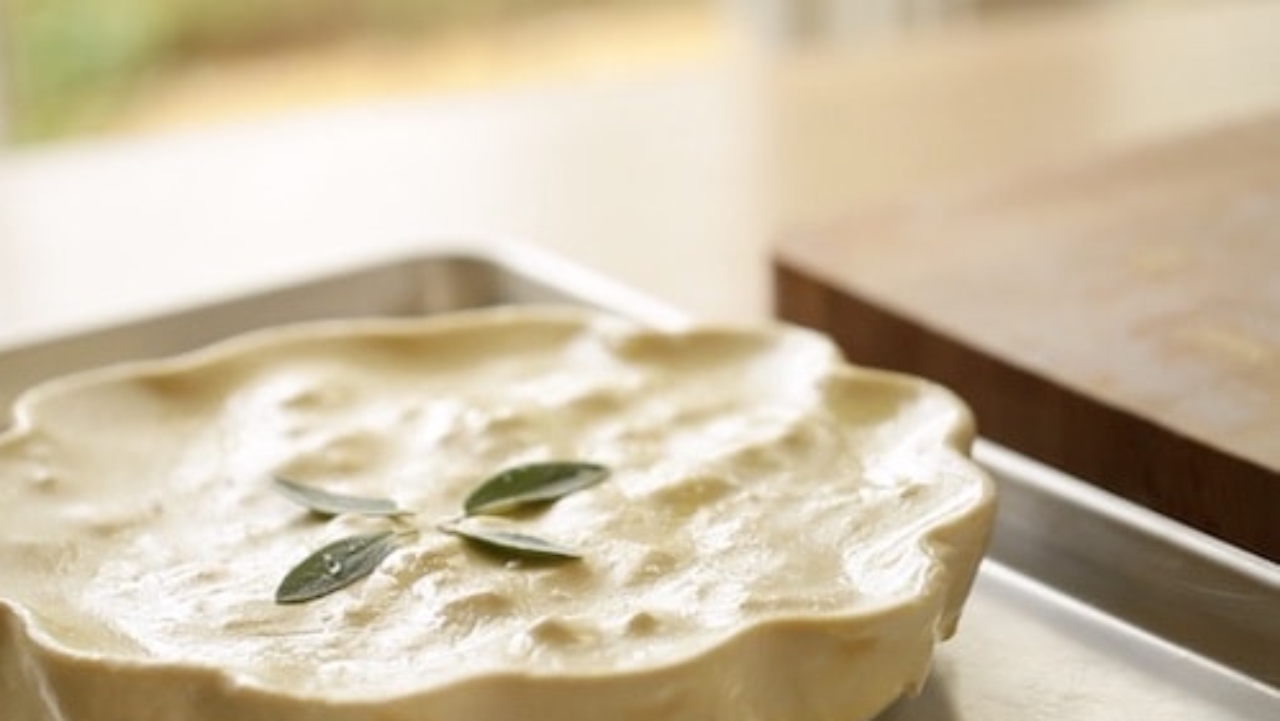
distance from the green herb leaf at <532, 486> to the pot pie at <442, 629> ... 86 millimeters
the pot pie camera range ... 994 millimeters
